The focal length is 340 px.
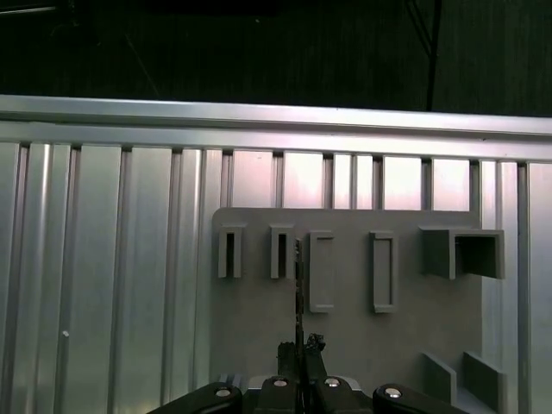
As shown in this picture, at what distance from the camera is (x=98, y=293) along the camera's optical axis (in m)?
0.257

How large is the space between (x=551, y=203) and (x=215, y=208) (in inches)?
10.61

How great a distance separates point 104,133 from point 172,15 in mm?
1015

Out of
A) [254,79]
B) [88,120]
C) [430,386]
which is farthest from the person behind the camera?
[254,79]

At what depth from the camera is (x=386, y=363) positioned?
256 mm

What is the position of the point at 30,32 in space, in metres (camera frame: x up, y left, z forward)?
(0.563, 0.767, 1.062)

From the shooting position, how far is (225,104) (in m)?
0.266

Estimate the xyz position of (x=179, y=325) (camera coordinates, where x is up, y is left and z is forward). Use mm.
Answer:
(-86, 72, 258)

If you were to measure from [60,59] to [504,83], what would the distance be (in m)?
1.437

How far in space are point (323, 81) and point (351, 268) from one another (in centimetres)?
95.1

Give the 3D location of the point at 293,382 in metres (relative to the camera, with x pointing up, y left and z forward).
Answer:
(-0.058, -0.006, 0.115)

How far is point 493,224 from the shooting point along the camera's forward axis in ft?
0.886

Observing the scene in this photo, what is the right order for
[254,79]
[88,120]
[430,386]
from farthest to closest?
[254,79] → [88,120] → [430,386]

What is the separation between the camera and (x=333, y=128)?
26.9 centimetres

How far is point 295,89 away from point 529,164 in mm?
891

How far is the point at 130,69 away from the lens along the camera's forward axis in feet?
3.511

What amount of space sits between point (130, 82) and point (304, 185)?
1.011 m

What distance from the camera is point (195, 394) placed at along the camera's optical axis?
3.92 inches

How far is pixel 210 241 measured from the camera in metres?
0.261

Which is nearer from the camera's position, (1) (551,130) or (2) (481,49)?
(1) (551,130)

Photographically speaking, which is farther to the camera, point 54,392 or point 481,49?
point 481,49

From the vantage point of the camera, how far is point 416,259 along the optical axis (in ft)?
0.853

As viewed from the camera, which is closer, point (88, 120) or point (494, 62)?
point (88, 120)
